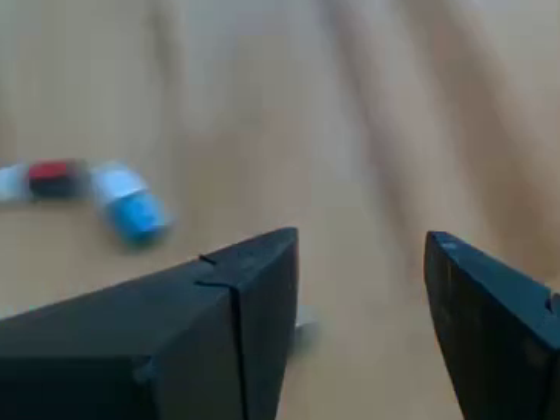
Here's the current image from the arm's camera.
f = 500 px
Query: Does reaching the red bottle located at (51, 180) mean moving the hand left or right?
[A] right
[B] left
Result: B
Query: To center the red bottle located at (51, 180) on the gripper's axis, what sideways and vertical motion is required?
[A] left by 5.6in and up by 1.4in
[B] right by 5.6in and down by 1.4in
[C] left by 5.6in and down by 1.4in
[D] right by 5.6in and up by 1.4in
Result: C
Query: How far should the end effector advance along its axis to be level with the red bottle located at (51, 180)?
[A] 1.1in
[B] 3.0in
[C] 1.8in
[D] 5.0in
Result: D
